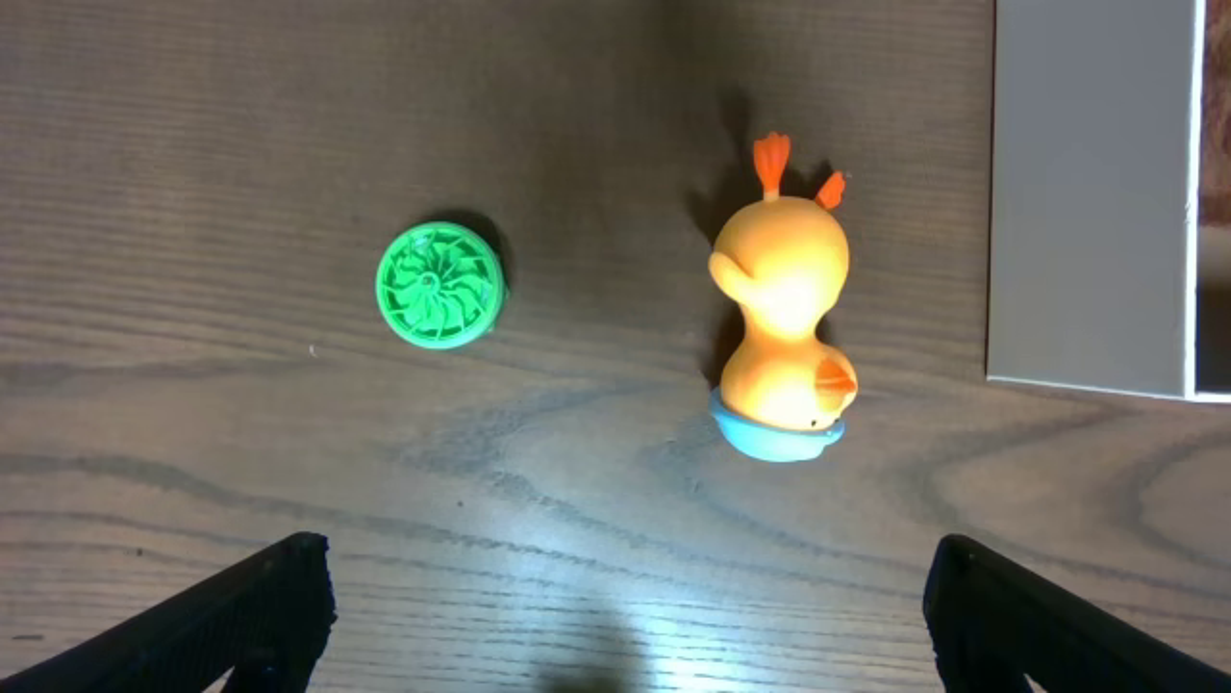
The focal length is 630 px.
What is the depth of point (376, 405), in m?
0.28
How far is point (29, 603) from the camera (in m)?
0.28
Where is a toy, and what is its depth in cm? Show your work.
Position in the image: (779, 260)
Edge pixels: (780, 135), (784, 460)
Size in the image = sqrt((784 - 780)**2 + (460 - 135)**2) = 325 px
Real size ~ 12.3 cm
Depth = focal length * real size / size in the image = 630 * 12.3 / 325 = 23.8 cm
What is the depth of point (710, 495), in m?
0.28
